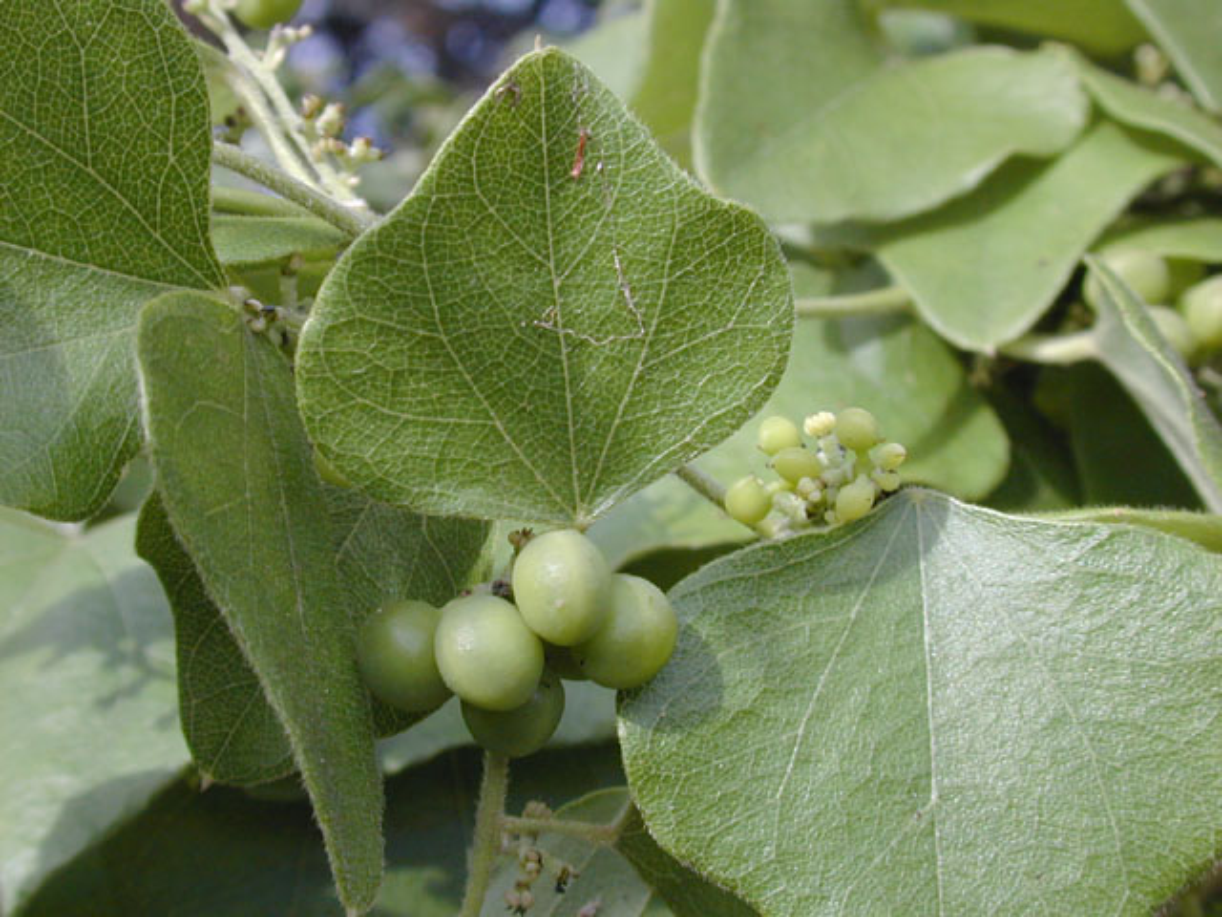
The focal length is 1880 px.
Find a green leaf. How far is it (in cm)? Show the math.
Location: (266, 553)
Endpoints: (180, 295), (369, 902)
Span in the image = sqrt((369 - 180)^2 + (902 - 295)^2) = 636 px
Physical span ≈ 3.8 cm
Distance from the camera = focal length * physical span / span in the image = 1880 * 3.8 / 636 = 11.2 cm
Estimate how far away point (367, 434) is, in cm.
11.9
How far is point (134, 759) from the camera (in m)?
0.168
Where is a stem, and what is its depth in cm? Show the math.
Location: (291, 190)
Endpoints: (212, 146), (367, 228)
Span in the image = sqrt((367 - 212)^2 + (228 - 146)^2) = 175 px
Physical span ≈ 1.2 cm
Distance from the camera = focal length * physical span / span in the image = 1880 * 1.2 / 175 = 12.9 cm
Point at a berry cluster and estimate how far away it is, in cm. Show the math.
Location: (522, 644)
Endpoints: (365, 679), (671, 610)
Span in the image = sqrt((671 - 365)^2 + (679 - 610)^2) = 314 px
Physical span ≈ 2.0 cm
Distance from the camera = focal length * physical span / span in the image = 1880 * 2.0 / 314 = 12.0 cm
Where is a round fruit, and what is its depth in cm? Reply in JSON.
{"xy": [487, 652], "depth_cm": 11.6}
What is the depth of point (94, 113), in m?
0.120
